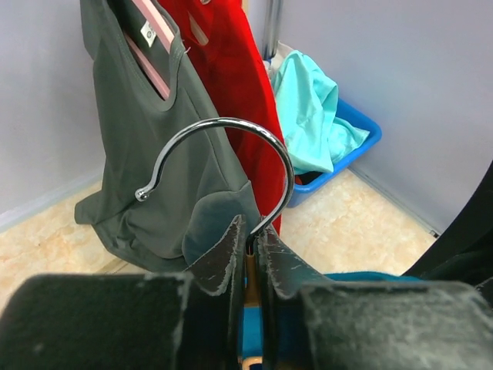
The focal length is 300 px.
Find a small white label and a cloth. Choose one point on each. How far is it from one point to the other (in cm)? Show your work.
Small white label: pixel (144, 31), depth ≈ 31.0 cm
Cloth: pixel (319, 139), depth ≈ 63.0 cm
Gap in the image plane ≈ 26.2 cm
Depth gap = 63.0 - 31.0 = 32.0 cm
Total distance = sqrt(gap in the image plane^2 + depth gap^2) = sqrt(26.2^2 + 32.0^2) = 41.4 cm
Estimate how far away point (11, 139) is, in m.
0.576
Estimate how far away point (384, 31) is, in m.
0.615
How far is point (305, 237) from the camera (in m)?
0.687
